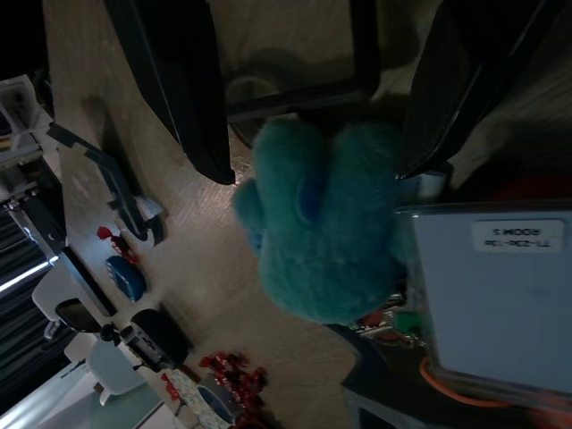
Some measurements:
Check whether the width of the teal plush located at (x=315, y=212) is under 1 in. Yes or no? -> No.
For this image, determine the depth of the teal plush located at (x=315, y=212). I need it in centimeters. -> 12.8 cm.
